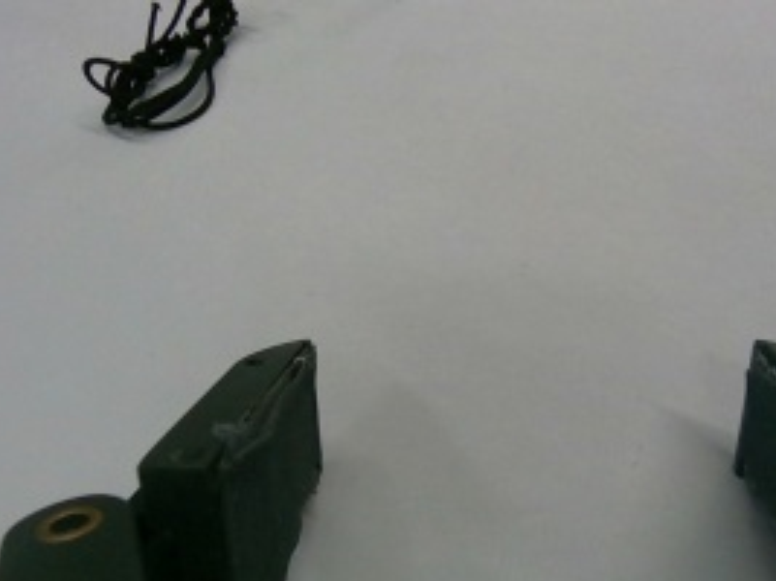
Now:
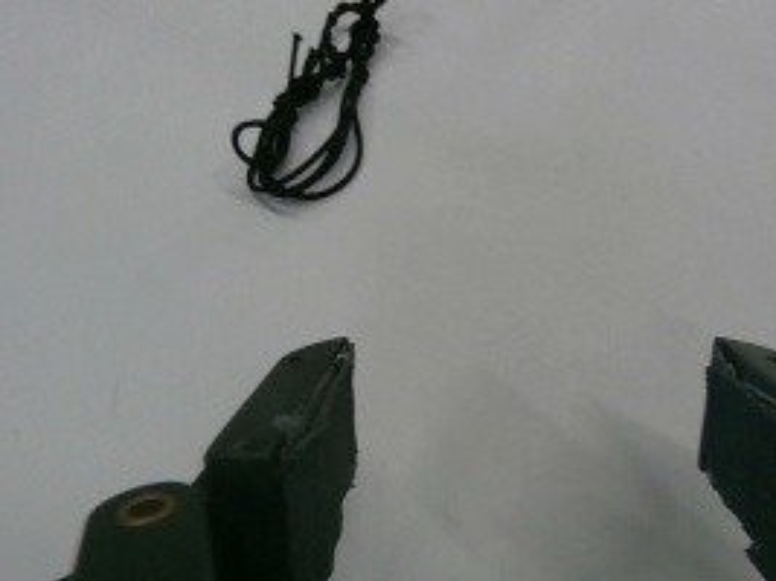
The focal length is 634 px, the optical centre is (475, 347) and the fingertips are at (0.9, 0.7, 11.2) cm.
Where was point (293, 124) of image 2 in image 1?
[152, 79]
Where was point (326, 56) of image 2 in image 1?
[188, 33]
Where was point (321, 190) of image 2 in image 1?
[172, 121]
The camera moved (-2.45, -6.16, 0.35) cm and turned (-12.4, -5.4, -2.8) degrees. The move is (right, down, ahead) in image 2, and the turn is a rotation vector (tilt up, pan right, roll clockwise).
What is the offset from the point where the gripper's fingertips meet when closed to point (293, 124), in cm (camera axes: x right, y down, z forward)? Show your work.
Match in image 1: (152, 79)
Lens distortion: small
With the camera's turn undone = (152, 79) rotated by (12.4, 5.4, 2.8) degrees = (207, -101)
Shift in y = -101 - 124 = -225 px
Pixels from centre = -101 - 347 = -448 px
Depth = (focal length * move down - pixels from centre * move ahead) / shift = (634 * (-6.16) - (-448) * 0.35) / (-225) = (-3905.44 - (-156.8)) / (-225) = -3748.64 / (-225) = 16.7 cm
Right of the camera = (x - centre x) * depth / focal length = (293 - 475) * 16.7 / 634 = -4.8 cm
Down from the camera = (y - centre y) * depth / focal length = (124 - 347) * 16.7 / 634 = -5.9 cm
Offset = (right, down, depth) - fingertips = (-4.8, -5.9, 16.7) - (0.9, 0.7, 11.2) = (-5.7, -6.6, 5.5) cm
Would the fingertips close on that exact spot? no
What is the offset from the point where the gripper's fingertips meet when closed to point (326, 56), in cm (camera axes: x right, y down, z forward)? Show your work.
Match in image 1: (188, 33)
Lens distortion: small
With the camera's turn undone = (188, 33) rotated by (12.4, 5.4, 2.8) degrees = (242, -159)
Shift in y = -159 - 56 = -215 px
Pixels from centre = -159 - 347 = -506 px
Depth = (focal length * move down - pixels from centre * move ahead) / shift = (634 * (-6.16) - (-506) * 0.35) / (-215) = (-3905.44 - (-177.1)) / (-215) = -3728.34 / (-215) = 17.3 cm
Right of the camera = (x - centre x) * depth / focal length = (326 - 475) * 17.3 / 634 = -4.1 cm
Down from the camera = (y - centre y) * depth / focal length = (56 - 347) * 17.3 / 634 = -7.9 cm
Offset = (right, down, depth) - fingertips = (-4.1, -7.9, 17.3) - (0.9, 0.7, 11.2) = (-5.0, -8.6, 6.1) cm
Would the fingertips close on that exact spot? no
